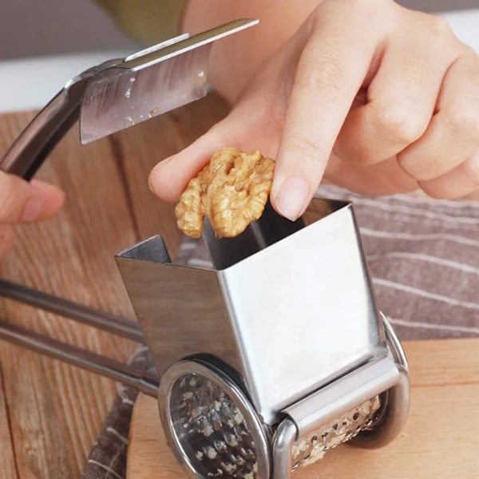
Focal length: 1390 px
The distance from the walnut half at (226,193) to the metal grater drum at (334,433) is 8 cm.
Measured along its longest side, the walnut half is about 3 cm.
